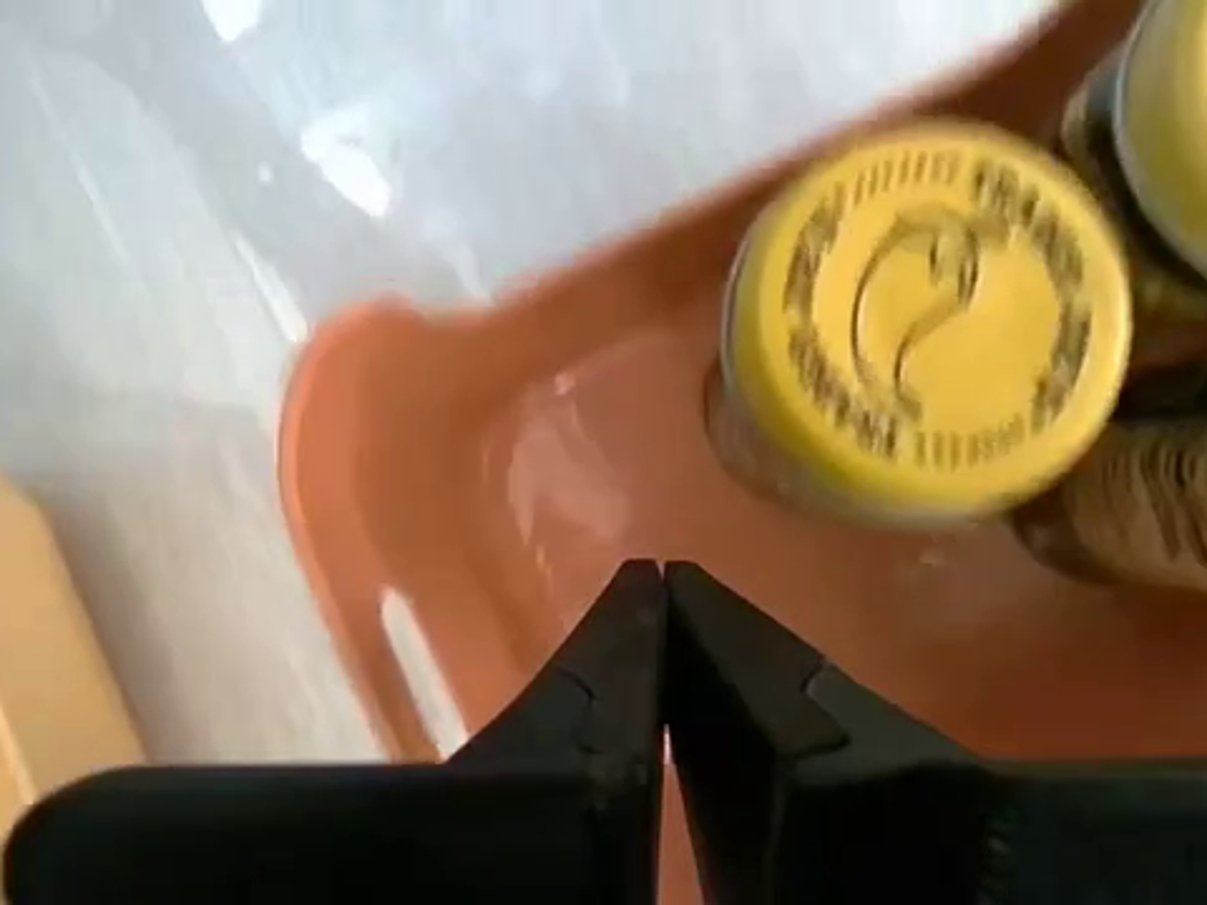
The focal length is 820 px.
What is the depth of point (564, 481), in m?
0.211
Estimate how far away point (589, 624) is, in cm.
8.4
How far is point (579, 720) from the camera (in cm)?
6.4
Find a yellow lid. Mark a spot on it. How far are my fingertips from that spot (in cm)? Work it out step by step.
Where the fingertips would meet: at (670, 593), depth ~ 10.9 cm
Yellow lid: at (931, 325), depth ~ 9.8 cm
Ahead = object depth - fingertip depth = 9.8 - 10.9 = -1.1 cm
Right of the fingertips ~ 3.0 cm
Down from the fingertips ~ -3.4 cm
Total distance = sqrt(ahead**2 + right**2 + down**2) = sqrt((-1.1)**2 + 3.0**2 + (-3.4)**2) = 4.7 cm
